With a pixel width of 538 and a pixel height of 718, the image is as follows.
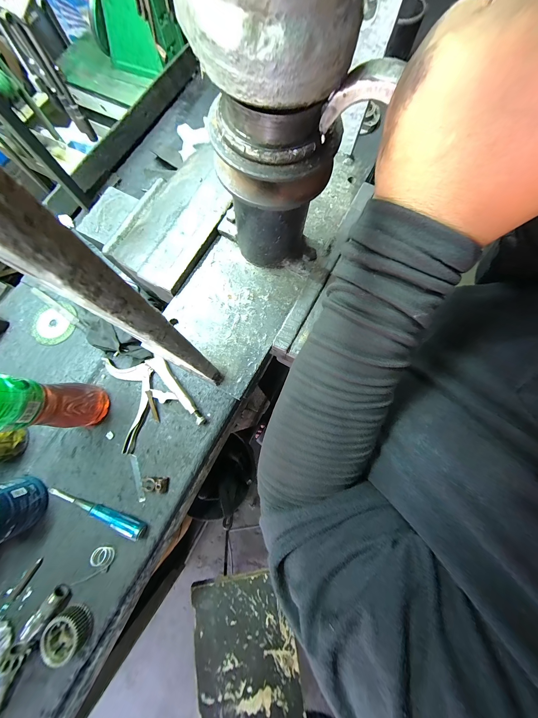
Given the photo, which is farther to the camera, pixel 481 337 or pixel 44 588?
pixel 44 588

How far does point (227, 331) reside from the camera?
0.217 metres

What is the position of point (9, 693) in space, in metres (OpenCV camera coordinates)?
(-0.465, 0.598, 0.409)

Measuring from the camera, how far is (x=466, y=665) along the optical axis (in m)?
0.092

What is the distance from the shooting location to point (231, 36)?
0.286ft

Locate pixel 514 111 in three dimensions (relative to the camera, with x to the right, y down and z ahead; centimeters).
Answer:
(8.0, -8.1, 7.5)

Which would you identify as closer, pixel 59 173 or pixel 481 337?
pixel 481 337

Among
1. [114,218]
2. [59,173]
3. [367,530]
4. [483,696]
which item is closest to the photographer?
[483,696]

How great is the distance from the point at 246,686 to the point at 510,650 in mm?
958

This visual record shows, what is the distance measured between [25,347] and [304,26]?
0.683m

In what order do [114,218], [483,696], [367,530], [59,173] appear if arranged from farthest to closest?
[59,173] > [114,218] > [367,530] > [483,696]

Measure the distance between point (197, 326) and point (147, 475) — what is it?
375 mm

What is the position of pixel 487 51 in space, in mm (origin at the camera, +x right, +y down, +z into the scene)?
(69, -96, 72)

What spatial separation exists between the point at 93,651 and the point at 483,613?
0.621 m

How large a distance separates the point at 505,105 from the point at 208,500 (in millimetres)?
985

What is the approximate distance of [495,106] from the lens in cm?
7.6

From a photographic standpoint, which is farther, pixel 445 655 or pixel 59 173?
pixel 59 173

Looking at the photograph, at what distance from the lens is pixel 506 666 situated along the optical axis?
0.286ft

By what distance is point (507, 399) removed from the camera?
5.40 inches

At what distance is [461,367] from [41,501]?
651 millimetres

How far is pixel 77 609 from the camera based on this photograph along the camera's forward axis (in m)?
0.381

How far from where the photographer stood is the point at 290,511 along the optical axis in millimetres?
156

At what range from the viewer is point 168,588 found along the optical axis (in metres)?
0.911
